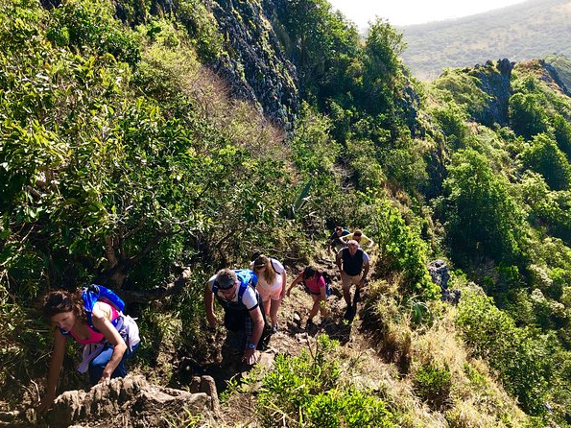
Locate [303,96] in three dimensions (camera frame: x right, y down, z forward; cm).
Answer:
(115, -750, 2433)

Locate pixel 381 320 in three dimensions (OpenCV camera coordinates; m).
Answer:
(1.69, 1.87, 6.75)

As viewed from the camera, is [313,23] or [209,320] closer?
[209,320]

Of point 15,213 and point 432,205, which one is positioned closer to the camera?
point 15,213

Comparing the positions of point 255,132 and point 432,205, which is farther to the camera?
point 432,205

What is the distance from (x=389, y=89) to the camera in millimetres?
29702

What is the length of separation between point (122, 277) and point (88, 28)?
665 cm

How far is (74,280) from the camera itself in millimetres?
4303

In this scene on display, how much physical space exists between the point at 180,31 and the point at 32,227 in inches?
500

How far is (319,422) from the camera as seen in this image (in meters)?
3.19

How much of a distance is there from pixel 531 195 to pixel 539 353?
33487mm

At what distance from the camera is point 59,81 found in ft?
14.6

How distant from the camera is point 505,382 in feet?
26.2

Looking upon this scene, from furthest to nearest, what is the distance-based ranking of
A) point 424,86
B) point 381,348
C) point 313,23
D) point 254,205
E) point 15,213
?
point 424,86
point 313,23
point 381,348
point 254,205
point 15,213

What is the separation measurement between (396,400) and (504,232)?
1078 inches

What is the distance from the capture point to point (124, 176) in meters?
3.99

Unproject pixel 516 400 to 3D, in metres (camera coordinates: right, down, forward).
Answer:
(4.55, 3.67, 7.59)

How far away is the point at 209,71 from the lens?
44.9ft

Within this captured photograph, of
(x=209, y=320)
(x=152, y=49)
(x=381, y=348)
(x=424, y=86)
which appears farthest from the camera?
(x=424, y=86)

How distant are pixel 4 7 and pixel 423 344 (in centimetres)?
861

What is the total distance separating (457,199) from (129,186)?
96.0ft

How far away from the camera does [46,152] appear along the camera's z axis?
2711 mm

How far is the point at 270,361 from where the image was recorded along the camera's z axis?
4.81 meters
